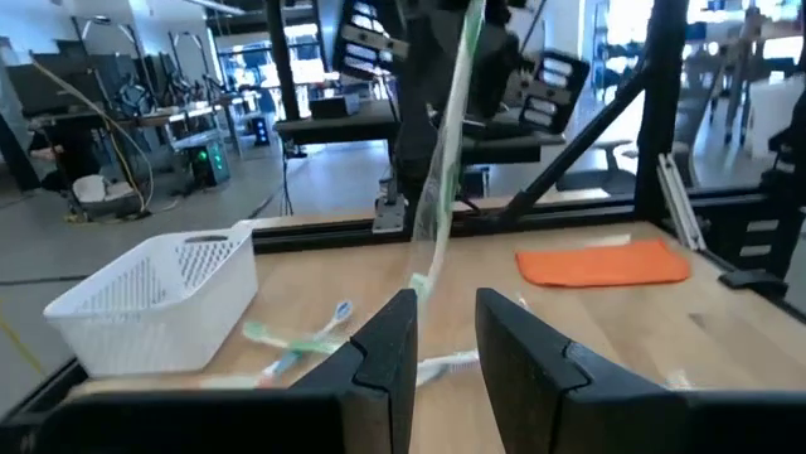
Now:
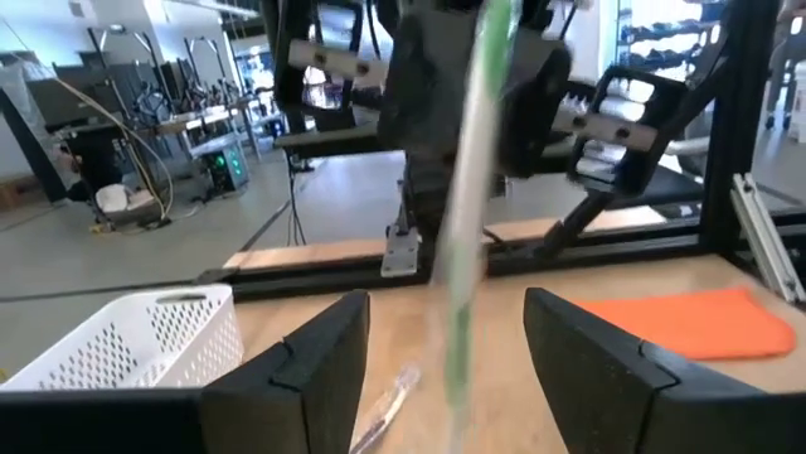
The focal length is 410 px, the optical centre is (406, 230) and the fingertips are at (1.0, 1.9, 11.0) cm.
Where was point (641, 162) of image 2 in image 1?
[563, 112]
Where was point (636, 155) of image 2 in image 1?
[560, 108]
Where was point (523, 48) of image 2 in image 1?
[487, 33]
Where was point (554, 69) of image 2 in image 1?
[508, 49]
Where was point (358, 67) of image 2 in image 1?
[386, 44]
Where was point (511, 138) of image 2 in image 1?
[480, 91]
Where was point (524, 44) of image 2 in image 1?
[488, 31]
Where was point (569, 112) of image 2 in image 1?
[518, 77]
